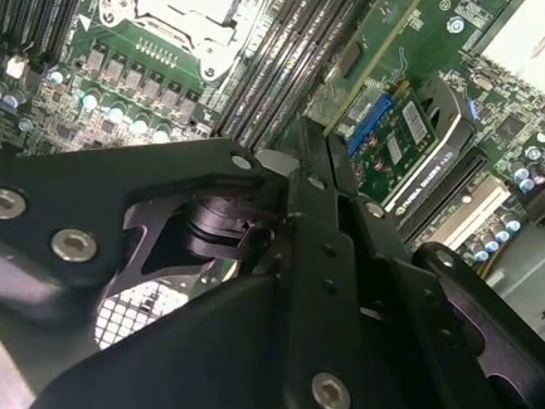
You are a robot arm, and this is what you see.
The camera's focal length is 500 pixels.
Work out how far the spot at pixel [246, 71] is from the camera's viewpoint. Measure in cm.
Looks like 25.5 centimetres.
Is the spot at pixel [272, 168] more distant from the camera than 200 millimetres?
nope
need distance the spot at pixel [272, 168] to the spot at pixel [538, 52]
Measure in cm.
Estimated: 17.0 centimetres.
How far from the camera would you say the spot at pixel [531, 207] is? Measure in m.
About 0.278 metres from the camera.
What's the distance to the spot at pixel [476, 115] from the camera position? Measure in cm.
The depth is 26.1 centimetres.
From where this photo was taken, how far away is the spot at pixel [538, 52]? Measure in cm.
Close to 23.0 centimetres.
